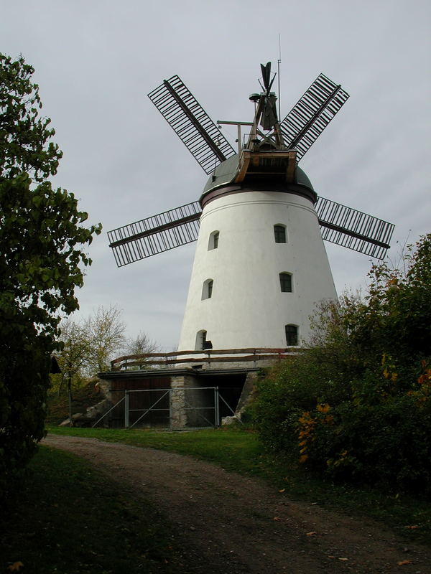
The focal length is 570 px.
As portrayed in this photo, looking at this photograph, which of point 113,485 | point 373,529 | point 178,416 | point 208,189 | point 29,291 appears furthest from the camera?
point 208,189

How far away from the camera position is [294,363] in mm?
16078

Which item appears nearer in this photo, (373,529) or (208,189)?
(373,529)

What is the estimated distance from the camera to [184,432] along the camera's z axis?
18109 millimetres

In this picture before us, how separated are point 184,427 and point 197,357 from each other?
3.43 m

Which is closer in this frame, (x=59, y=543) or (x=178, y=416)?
(x=59, y=543)

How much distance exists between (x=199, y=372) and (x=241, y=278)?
13.8ft

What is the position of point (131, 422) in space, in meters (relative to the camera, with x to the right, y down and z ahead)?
(-3.16, 5.14, 21.62)

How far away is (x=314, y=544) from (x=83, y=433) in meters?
11.6

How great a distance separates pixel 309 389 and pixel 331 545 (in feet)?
16.1

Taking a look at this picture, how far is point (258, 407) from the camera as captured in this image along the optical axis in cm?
1303

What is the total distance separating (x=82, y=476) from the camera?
398 inches

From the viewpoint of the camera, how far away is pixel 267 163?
23234 millimetres

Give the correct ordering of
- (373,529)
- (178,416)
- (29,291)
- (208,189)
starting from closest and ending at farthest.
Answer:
1. (29,291)
2. (373,529)
3. (178,416)
4. (208,189)

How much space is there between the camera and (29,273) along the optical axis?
5965mm

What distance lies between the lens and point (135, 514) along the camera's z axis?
8305mm

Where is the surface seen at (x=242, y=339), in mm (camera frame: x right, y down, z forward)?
(1035, 2029, 22031)

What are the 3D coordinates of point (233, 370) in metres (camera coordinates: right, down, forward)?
(0.65, 3.08, 21.11)

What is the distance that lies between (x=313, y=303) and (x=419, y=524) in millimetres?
15160

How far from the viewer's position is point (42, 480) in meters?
9.19

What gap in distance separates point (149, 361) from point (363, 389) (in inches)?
503

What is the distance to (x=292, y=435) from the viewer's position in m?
11.6

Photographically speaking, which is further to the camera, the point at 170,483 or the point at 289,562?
the point at 170,483
